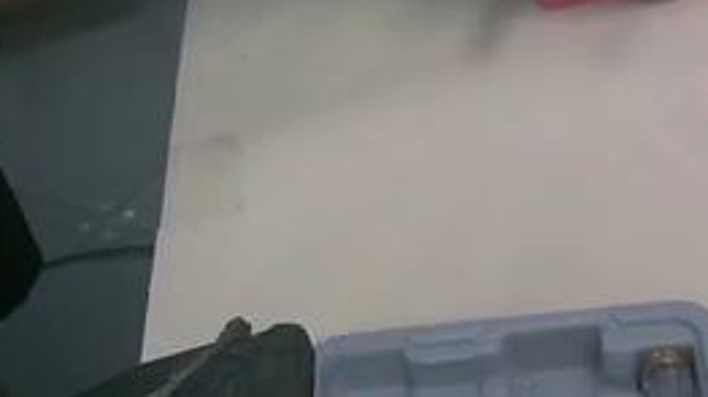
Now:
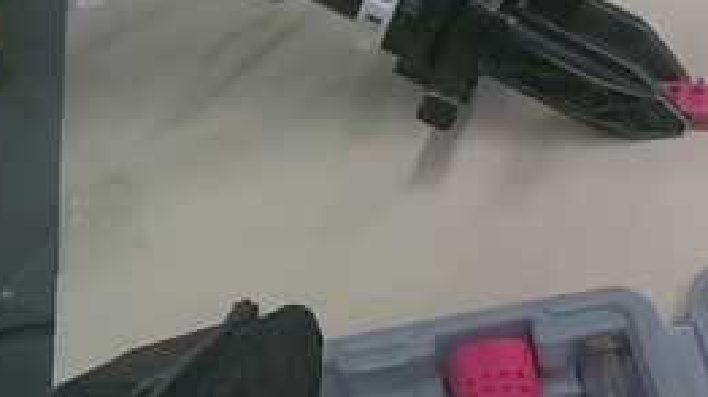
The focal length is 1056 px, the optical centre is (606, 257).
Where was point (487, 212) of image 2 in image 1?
[572, 206]
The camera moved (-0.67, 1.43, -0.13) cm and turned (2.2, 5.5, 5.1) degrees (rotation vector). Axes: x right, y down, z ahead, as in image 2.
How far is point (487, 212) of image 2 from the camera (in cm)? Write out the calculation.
In image 1: (572, 206)
Lens distortion: small
Corrected for the turn = (572, 206) rotated by (-2.2, -5.5, -5.1) degrees = (467, 254)
Disparity in y = 254 − 212 = 42 px
Pixels from centre = 254 − 257 = -3 px
Depth = (focal length × move down − pixels from centre × move ahead) ÷ disparity = (1056 × 1.43 − (-3) × (-0.13)) ÷ 42 = (1510.08 − 0.39) ÷ 42 = 1509.69 ÷ 42 = 35.9 cm
